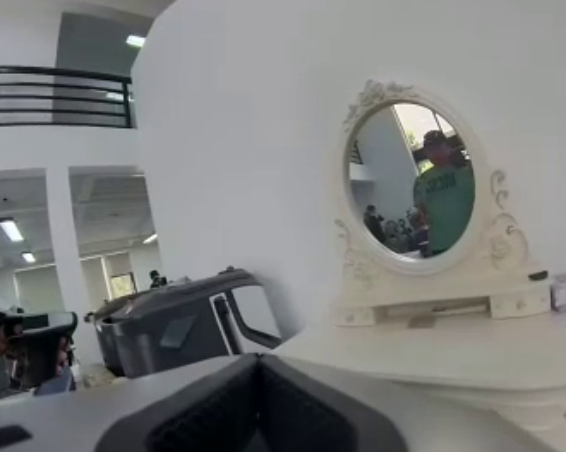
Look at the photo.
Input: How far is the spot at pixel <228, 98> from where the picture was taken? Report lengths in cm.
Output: 143.6
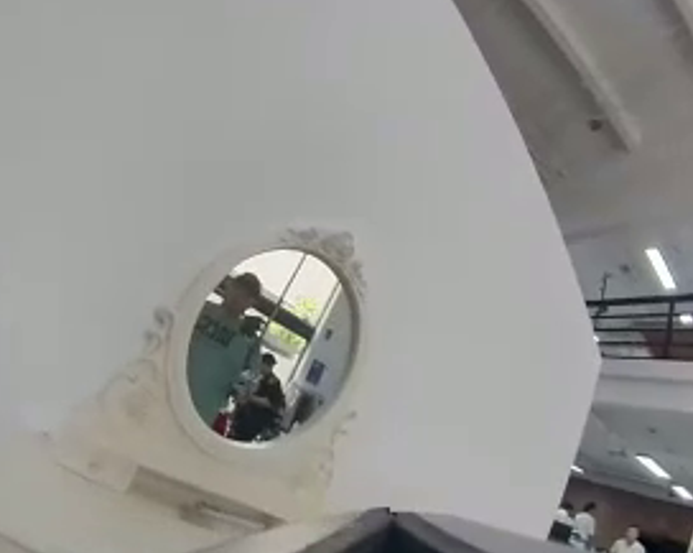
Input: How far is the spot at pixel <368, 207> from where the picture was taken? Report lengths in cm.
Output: 123.5
